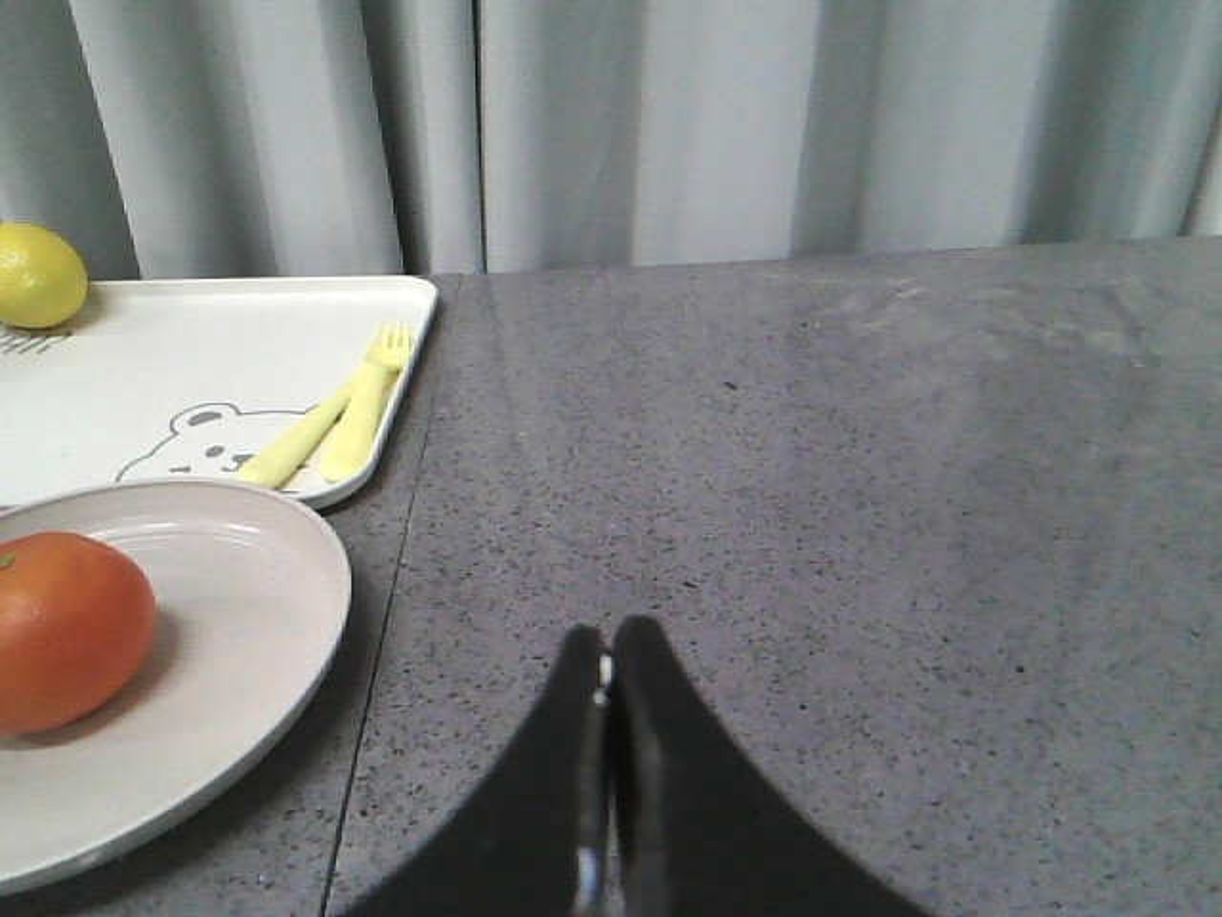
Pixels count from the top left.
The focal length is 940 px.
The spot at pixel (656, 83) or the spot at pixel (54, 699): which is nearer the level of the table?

Of the spot at pixel (656, 83) and the spot at pixel (54, 699), the spot at pixel (54, 699) is lower.

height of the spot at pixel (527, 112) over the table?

Relative to the table, the height of the spot at pixel (527, 112) is 0.111 m.

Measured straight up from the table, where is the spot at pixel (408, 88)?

Measured up from the table, the spot at pixel (408, 88) is at 0.127 m.

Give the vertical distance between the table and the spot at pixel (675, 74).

The spot at pixel (675, 74) is 0.129 m above the table.

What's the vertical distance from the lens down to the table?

The camera is 0.259 m above the table.

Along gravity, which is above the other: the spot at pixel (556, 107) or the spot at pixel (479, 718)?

Of the spot at pixel (556, 107) and the spot at pixel (479, 718), the spot at pixel (556, 107) is higher.

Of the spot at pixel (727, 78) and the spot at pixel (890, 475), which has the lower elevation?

Of the spot at pixel (727, 78) and the spot at pixel (890, 475), the spot at pixel (890, 475) is lower.

